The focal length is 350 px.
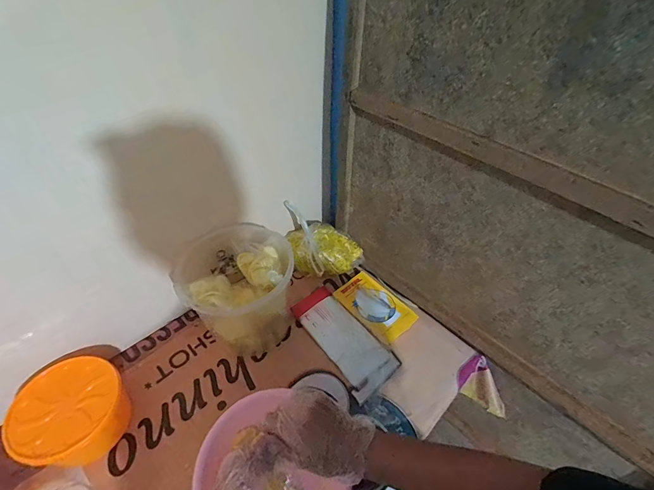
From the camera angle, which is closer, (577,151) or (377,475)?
(377,475)

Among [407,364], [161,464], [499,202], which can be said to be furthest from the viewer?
[407,364]

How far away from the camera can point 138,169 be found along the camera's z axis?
67.9cm

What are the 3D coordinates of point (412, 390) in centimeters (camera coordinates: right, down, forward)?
(19.4, 33.3, 80.8)

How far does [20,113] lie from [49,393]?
0.517 metres

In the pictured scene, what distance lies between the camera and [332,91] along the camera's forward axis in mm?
874

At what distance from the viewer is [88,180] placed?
66.8cm

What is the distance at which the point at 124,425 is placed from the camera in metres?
0.751

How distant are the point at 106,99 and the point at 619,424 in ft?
3.683

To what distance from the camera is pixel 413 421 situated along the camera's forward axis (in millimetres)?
757

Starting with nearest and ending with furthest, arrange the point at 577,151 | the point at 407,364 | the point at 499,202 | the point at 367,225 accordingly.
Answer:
the point at 577,151, the point at 499,202, the point at 407,364, the point at 367,225

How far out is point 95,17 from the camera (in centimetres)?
57.1

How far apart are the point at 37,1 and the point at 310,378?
0.833 m

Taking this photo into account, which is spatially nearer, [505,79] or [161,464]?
[505,79]

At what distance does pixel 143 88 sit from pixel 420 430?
0.867m

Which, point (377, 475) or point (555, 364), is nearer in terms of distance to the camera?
point (377, 475)

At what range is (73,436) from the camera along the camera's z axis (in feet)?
2.127

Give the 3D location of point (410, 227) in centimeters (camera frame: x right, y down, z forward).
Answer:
(20.0, -4.2, 84.9)

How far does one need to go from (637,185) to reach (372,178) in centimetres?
50.1

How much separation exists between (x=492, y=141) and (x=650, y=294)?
1.073 feet

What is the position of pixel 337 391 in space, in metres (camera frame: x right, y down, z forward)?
(0.024, 0.333, 0.800)

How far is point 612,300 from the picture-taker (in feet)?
1.896

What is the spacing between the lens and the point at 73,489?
67.3cm
